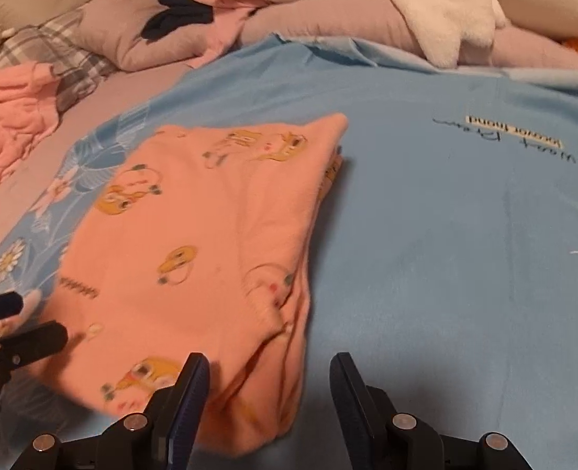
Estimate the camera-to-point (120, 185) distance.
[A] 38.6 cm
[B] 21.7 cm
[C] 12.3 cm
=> [B]
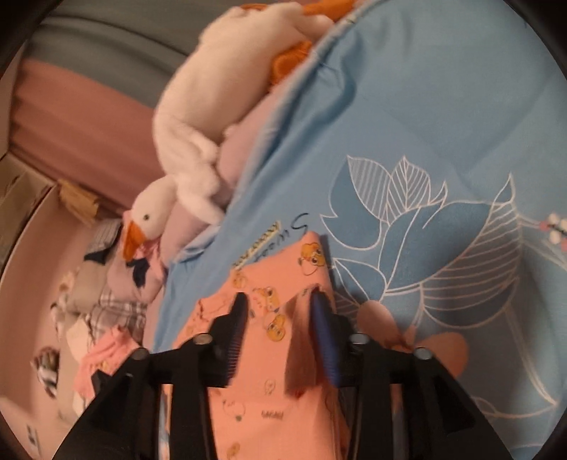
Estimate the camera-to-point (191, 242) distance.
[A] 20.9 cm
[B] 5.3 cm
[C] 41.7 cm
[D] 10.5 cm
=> [C]
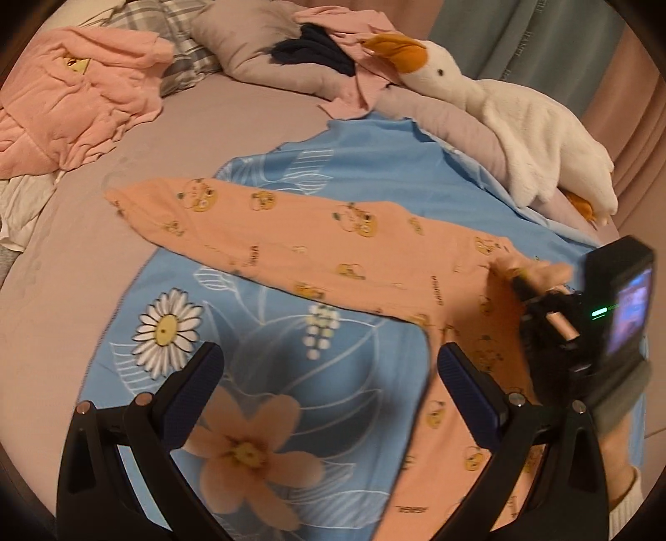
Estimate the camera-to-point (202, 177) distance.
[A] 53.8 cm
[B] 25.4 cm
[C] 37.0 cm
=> [B]
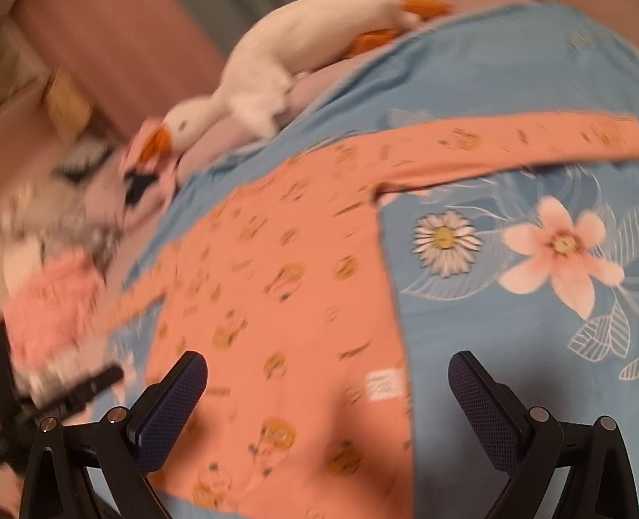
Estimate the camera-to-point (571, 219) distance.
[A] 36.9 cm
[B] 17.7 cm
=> [B]
